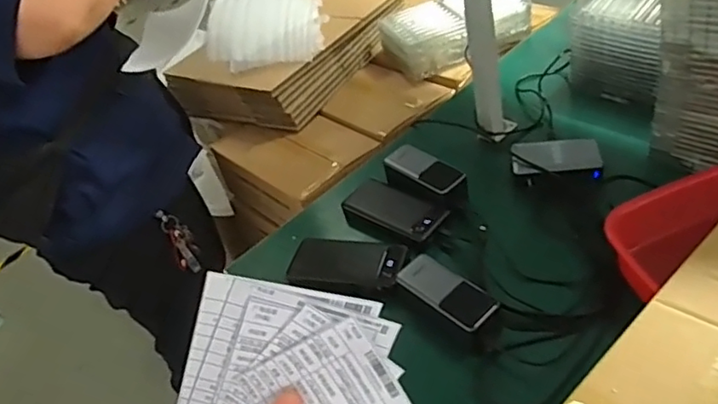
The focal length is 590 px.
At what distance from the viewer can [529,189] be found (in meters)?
0.850

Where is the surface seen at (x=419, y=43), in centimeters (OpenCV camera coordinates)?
(12.8, -32.0, 118.3)

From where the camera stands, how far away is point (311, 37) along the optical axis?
1.166m

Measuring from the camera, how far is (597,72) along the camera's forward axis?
1.004m

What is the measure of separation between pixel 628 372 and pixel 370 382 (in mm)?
209

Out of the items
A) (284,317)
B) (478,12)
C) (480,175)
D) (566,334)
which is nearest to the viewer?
(284,317)

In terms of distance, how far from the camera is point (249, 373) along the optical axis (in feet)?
0.890

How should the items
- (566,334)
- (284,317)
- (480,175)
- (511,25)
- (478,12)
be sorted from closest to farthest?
(284,317), (566,334), (478,12), (480,175), (511,25)

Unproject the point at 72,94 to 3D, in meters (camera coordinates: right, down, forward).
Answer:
(-0.410, -0.157, 0.910)

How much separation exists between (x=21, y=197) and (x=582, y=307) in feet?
2.714

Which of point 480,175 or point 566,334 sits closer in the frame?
point 566,334

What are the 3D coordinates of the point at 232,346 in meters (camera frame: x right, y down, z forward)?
(-0.054, 0.064, 0.269)

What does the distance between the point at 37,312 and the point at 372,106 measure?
5.286ft

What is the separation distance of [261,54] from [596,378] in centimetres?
93.8

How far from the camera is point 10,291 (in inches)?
87.53

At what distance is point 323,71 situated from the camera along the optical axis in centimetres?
120.7

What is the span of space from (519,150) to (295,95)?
46.7cm

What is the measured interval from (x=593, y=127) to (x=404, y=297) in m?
0.487

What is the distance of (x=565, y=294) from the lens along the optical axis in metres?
0.700

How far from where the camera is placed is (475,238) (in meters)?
0.802

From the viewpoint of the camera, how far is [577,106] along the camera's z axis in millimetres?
1024

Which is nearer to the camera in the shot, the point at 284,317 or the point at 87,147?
the point at 284,317

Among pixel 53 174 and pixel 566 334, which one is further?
pixel 53 174
